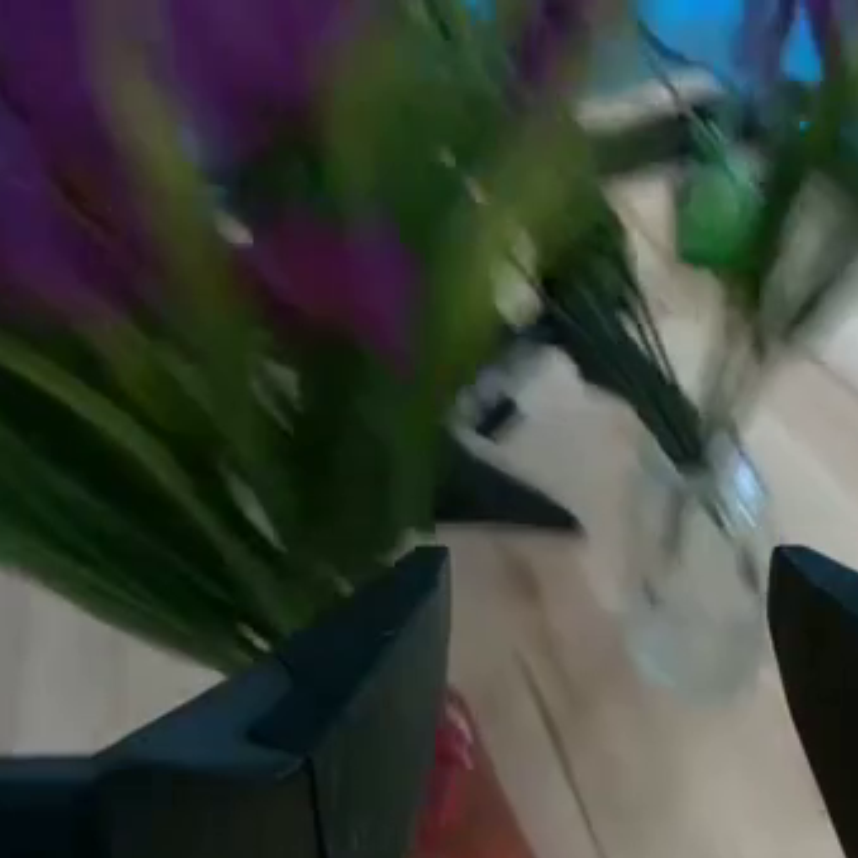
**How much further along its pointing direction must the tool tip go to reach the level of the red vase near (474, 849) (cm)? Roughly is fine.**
~9 centimeters

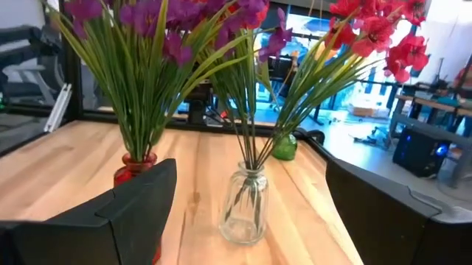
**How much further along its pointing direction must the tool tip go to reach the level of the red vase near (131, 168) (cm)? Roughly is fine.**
~11 centimeters

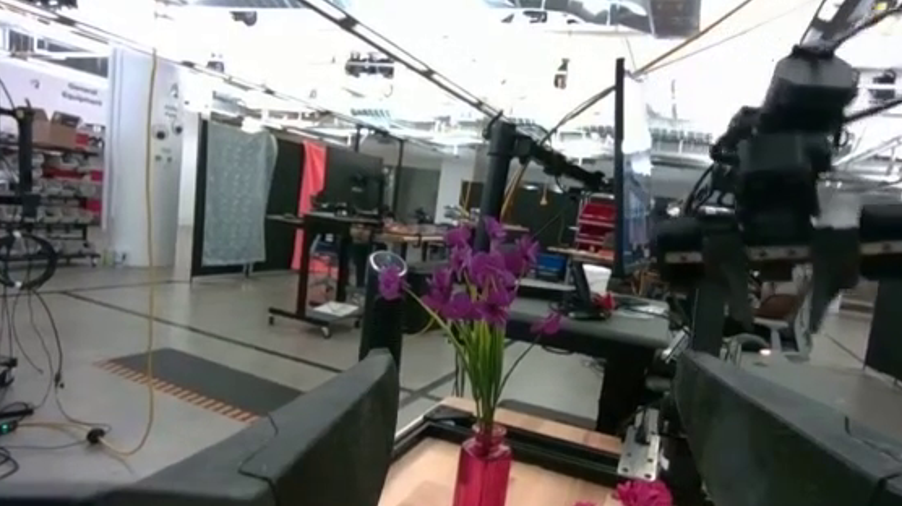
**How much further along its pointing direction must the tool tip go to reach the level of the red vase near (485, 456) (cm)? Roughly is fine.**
~33 centimeters

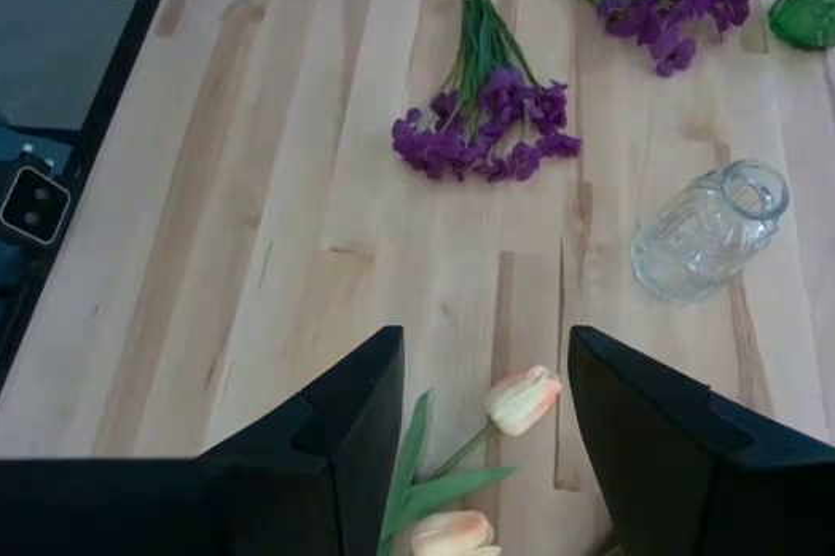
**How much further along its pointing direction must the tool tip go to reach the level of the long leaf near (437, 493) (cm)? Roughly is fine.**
~14 centimeters

